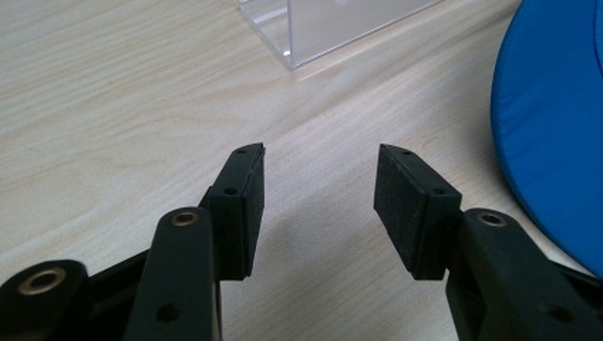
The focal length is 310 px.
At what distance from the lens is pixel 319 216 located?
0.127m

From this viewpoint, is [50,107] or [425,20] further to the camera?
[425,20]

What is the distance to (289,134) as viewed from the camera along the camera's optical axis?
14.5 cm

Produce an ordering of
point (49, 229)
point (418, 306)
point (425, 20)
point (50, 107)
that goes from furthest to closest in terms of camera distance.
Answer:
point (425, 20)
point (50, 107)
point (49, 229)
point (418, 306)

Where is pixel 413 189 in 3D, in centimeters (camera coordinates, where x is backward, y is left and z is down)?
(-7.8, -2.8, 0.5)

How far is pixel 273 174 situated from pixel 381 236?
0.171 ft

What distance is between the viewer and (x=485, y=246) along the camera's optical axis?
6.1 centimetres

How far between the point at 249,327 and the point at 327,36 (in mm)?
146

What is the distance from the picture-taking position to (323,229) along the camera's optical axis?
0.124 meters

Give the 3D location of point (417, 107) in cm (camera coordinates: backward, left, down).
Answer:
(-15.2, -5.7, -3.1)

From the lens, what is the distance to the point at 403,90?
15.7 centimetres

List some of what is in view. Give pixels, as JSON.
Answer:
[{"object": "blue brim", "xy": [549, 120]}]

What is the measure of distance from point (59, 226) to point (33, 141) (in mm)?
53

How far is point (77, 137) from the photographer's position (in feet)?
0.493

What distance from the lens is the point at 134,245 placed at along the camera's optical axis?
4.85 inches

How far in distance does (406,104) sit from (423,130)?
0.054 feet

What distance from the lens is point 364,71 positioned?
163 mm

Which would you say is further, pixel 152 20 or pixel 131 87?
pixel 152 20
